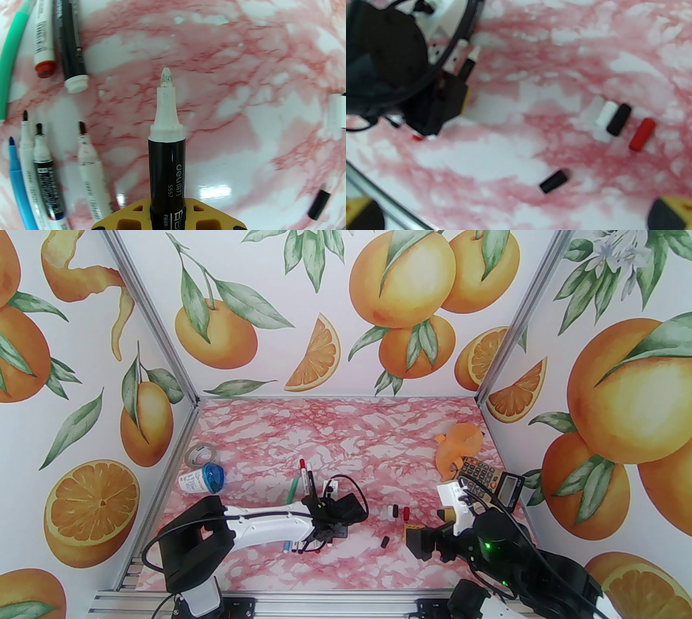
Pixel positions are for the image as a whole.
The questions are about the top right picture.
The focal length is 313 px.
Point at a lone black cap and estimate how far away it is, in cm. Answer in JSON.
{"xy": [555, 182], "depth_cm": 32.2}
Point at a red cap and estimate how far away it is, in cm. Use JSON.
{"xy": [642, 134], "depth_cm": 31.4}
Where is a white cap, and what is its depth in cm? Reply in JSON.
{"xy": [605, 119], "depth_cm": 33.7}
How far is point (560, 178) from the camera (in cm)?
32.2
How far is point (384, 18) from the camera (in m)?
0.19
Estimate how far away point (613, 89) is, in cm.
36.2
